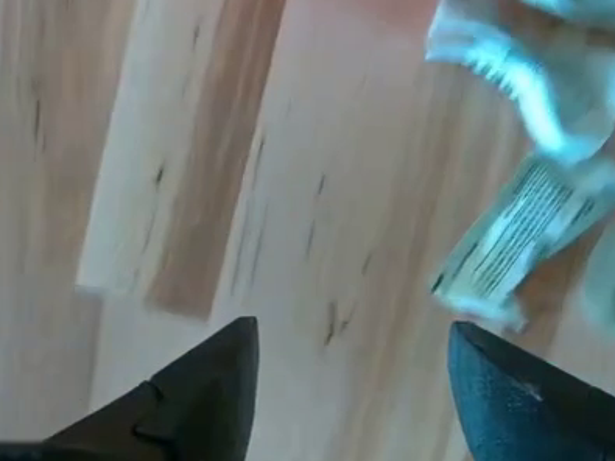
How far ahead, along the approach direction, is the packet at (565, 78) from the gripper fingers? 57 mm
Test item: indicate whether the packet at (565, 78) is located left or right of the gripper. Right
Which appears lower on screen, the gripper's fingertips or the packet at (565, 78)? The gripper's fingertips
